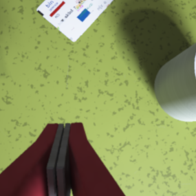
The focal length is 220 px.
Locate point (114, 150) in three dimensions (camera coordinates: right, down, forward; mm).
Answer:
(16, 52, 223)

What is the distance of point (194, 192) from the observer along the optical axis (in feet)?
0.745

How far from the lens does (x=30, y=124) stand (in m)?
0.216

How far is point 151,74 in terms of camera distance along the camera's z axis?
0.785ft

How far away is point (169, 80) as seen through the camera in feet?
0.664

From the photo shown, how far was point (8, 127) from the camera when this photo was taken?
212mm

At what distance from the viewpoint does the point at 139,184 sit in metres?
0.221

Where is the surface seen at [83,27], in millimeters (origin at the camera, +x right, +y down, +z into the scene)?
(-16, -76, 236)

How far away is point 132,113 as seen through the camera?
0.230 m

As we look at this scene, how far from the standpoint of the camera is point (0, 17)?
0.744 ft
